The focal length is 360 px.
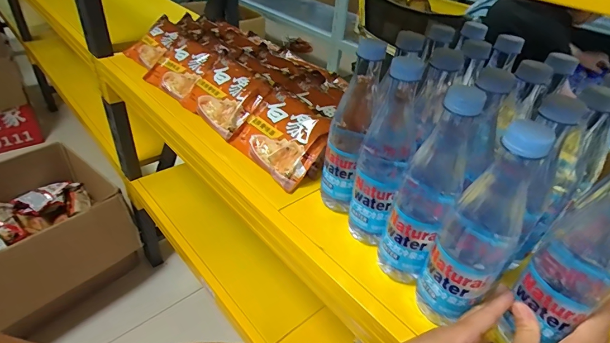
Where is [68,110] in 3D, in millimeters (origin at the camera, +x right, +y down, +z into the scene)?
(-1260, -323, 1934)

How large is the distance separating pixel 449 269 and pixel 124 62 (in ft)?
2.673

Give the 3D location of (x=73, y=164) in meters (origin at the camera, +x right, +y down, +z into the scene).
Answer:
(-0.827, -0.025, 1.297)

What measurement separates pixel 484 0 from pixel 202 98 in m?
1.086

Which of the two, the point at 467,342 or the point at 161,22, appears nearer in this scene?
the point at 467,342

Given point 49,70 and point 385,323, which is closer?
point 385,323

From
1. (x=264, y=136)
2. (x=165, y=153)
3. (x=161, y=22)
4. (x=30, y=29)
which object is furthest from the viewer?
(x=30, y=29)

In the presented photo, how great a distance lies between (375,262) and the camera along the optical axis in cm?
45.4

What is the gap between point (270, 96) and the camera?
64.3 centimetres

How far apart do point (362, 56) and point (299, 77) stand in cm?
28.5

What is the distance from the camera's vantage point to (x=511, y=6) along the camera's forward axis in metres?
1.161

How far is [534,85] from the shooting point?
1.229 feet

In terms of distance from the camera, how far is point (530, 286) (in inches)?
13.16

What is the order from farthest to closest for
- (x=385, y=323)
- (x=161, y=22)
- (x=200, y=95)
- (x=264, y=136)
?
1. (x=161, y=22)
2. (x=200, y=95)
3. (x=264, y=136)
4. (x=385, y=323)

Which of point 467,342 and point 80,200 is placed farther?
point 80,200

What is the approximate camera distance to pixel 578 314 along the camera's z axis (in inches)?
12.14

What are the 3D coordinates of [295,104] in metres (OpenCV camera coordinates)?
(-0.016, -0.109, 0.593)

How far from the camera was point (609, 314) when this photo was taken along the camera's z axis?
1.020 ft

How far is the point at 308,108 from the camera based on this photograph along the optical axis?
1.913 ft

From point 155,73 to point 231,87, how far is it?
227 millimetres

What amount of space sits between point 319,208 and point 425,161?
0.191 meters

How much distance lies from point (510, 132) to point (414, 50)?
218 mm

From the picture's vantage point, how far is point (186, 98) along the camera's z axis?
2.323ft
